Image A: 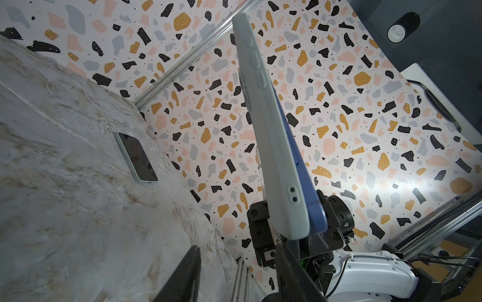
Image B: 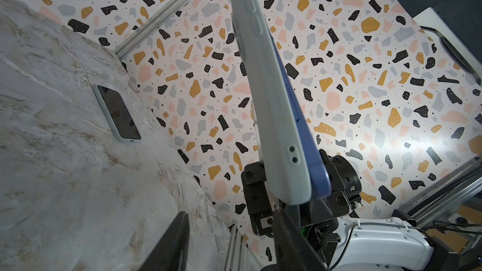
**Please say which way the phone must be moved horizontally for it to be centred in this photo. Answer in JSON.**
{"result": "right"}

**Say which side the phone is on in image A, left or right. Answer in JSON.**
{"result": "left"}

